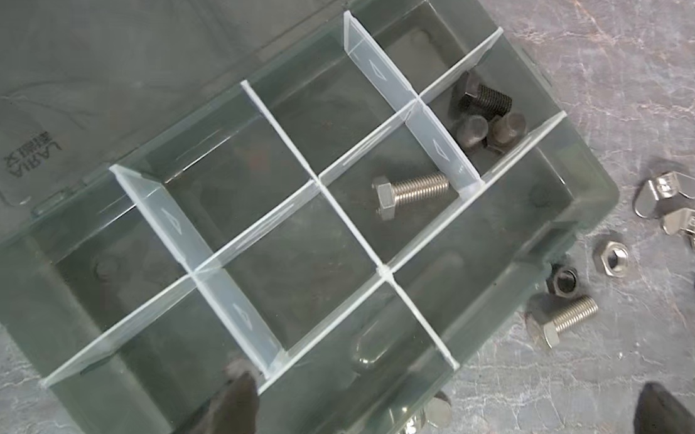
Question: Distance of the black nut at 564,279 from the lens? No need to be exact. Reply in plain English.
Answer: The distance between the lens and the black nut at 564,279 is 28 cm.

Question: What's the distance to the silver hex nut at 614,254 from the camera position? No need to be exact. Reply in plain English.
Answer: The estimated depth of the silver hex nut at 614,254 from the camera is 29 cm.

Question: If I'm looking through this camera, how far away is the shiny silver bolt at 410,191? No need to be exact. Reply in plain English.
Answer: The scene depth at the shiny silver bolt at 410,191 is 28 cm.

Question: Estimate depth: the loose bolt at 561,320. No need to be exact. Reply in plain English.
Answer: Relative to the camera, the loose bolt at 561,320 sits at a depth of 27 cm.

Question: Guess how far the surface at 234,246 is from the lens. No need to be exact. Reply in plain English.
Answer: The distance from the camera to the surface at 234,246 comes out to 25 cm.

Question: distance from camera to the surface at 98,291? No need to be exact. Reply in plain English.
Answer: The surface at 98,291 has a depth from the camera of 29 cm.

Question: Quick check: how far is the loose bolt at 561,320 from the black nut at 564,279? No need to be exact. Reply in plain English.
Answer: The Euclidean distance from the loose bolt at 561,320 to the black nut at 564,279 measures 3 cm.

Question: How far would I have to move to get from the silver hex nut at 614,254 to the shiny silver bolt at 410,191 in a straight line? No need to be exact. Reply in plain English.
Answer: Straight-line distance, the silver hex nut at 614,254 to the shiny silver bolt at 410,191: 16 cm.

